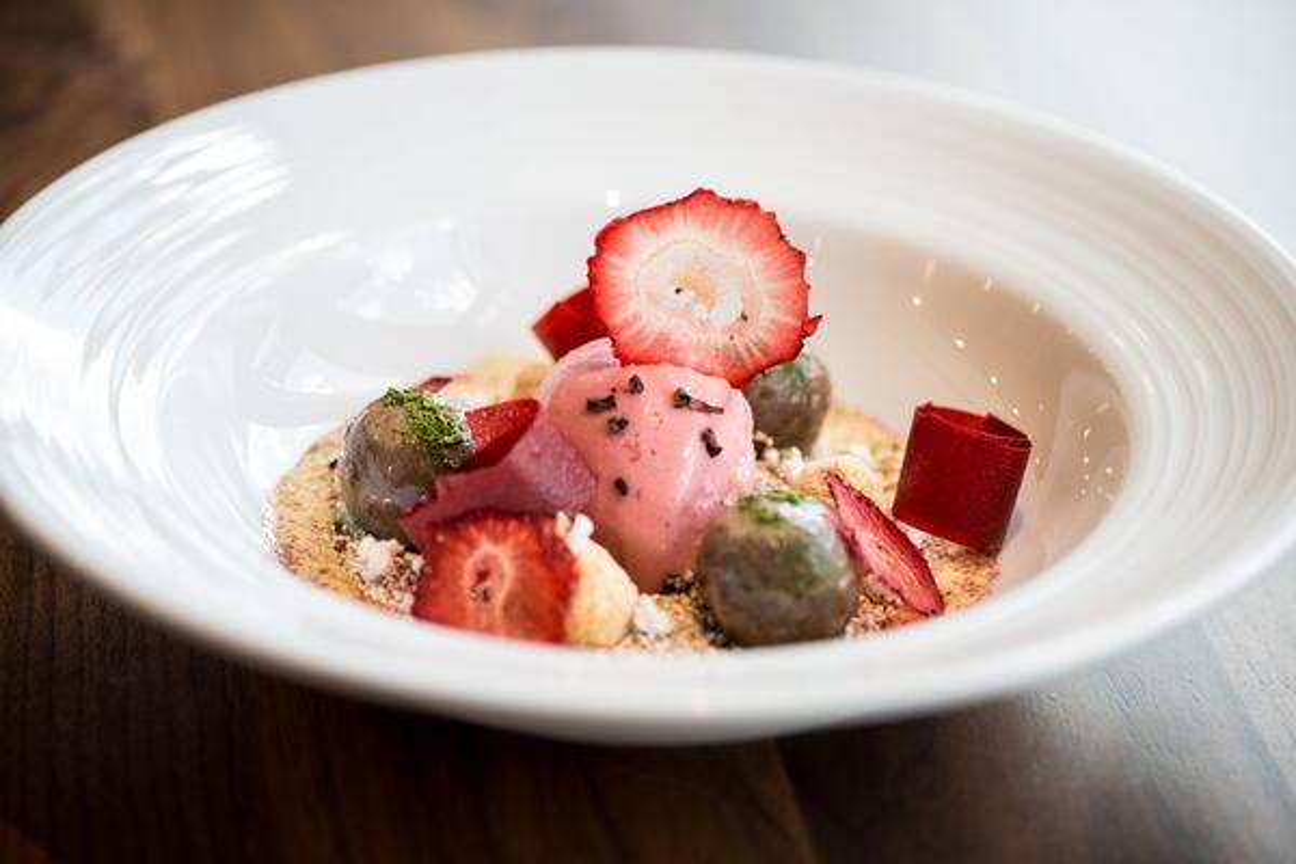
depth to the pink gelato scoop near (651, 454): 0.37 metres
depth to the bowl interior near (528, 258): 0.44 metres
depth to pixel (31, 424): 0.33 metres
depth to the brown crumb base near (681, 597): 0.36 metres
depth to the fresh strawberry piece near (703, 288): 0.37 metres
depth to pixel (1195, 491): 0.34 metres
